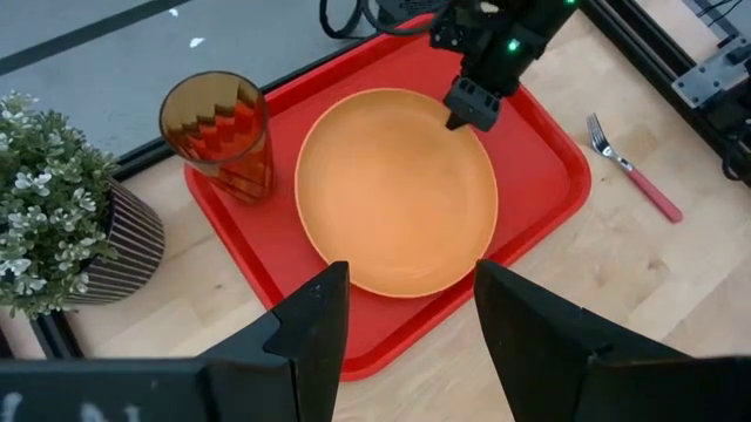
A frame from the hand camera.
<question>If the gripper were to line up with the potted plant at 82,235, would it shift left or right? Use a full sentence.</question>
<answer>From the hand's current position, the potted plant at 82,235 is to the left.</answer>
<question>How much should the claw move across and up or down to aim at the amber cup at 215,111 in centimeters? Use a full sentence.</question>
<answer>For the TCP to aim directly at the amber cup at 215,111, the required in-plane correction is 17.1 cm to the left and 2.3 cm up.</answer>
<question>How far ahead of the fingertips is the amber cup at 215,111, measured along the gripper's pointing direction in centimeters? Use a full sentence.</question>
<answer>For the fingertips to be even with the amber cup at 215,111, the arm must advance 28.4 cm.</answer>
<question>Robot, how far are your fingertips from the plate at 397,192 in centimeters? Use a full sentence.</question>
<answer>The gap between the jaw tips and the plate at 397,192 is about 37.6 cm.</answer>
